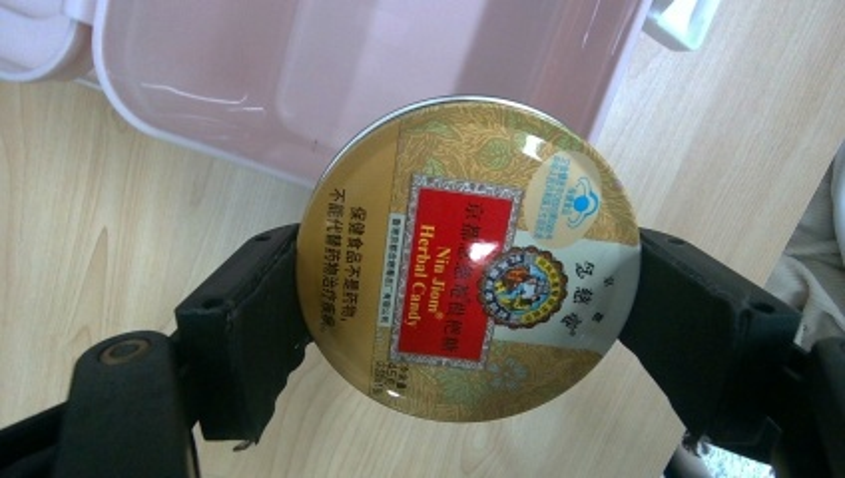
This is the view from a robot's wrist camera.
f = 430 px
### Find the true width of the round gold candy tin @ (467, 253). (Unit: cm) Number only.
6.9

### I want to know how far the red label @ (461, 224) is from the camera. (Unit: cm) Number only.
8.2

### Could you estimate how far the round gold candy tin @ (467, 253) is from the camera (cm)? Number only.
8.4

